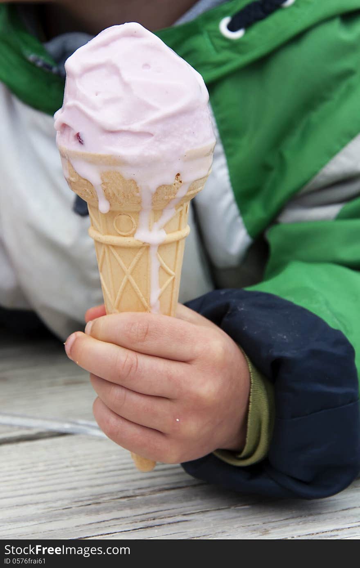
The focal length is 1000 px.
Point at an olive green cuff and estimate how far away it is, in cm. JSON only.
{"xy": [255, 422], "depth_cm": 43.7}
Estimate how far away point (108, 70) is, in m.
0.380
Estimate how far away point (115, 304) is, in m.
0.416
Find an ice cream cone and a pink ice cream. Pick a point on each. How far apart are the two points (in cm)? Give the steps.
Ice cream cone: pixel (123, 241), depth ≈ 39.4 cm
Pink ice cream: pixel (136, 116), depth ≈ 37.3 cm
Difference across the image ≈ 4.6 cm
Depth difference = 39.4 - 37.3 = 2.1 cm
Straight-line distance = √(difference across the image² + depth difference²) = √(4.6² + 2.1²) = 5.1 cm
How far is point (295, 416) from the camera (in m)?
0.427
